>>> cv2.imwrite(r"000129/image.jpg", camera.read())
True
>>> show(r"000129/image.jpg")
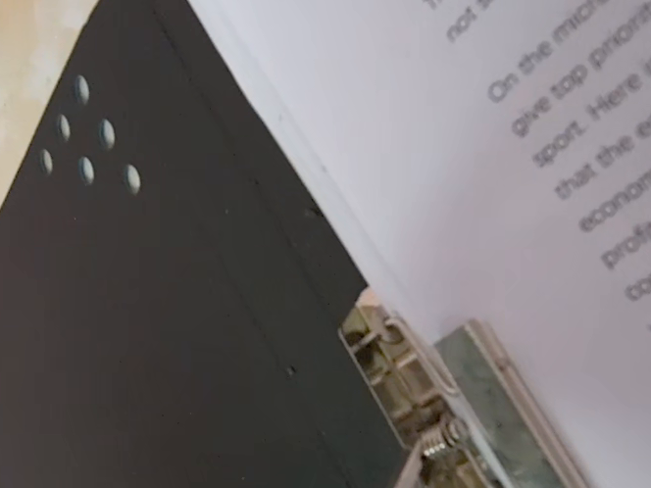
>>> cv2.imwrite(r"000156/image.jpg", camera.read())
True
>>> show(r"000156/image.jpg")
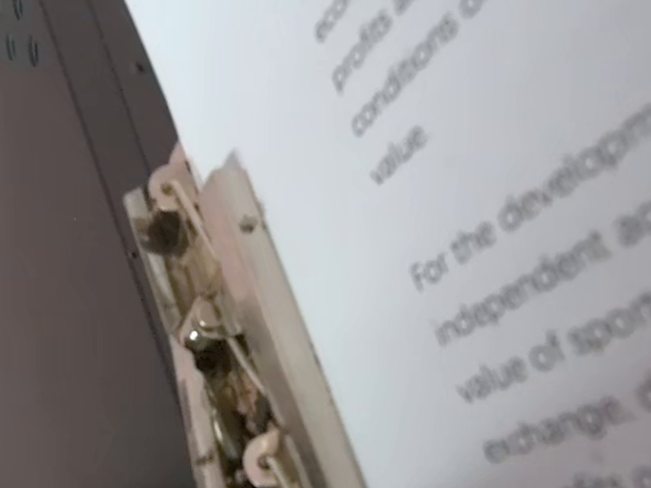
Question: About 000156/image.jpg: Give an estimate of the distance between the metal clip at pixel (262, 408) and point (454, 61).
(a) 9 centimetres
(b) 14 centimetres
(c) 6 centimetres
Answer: c

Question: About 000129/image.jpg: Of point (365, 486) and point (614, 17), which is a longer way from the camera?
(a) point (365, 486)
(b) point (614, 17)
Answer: a

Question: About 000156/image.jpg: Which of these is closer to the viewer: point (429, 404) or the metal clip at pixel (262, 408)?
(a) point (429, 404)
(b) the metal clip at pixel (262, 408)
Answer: a

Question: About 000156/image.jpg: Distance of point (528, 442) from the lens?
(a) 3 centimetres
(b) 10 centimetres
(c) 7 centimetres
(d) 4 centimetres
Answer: c

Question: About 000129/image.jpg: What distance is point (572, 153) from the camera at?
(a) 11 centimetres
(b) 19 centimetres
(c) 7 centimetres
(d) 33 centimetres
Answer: a

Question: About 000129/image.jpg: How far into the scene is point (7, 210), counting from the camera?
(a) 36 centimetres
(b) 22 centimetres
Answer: b

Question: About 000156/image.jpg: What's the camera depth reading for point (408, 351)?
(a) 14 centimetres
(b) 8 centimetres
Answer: b

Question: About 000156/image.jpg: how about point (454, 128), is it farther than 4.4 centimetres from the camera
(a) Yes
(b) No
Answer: a

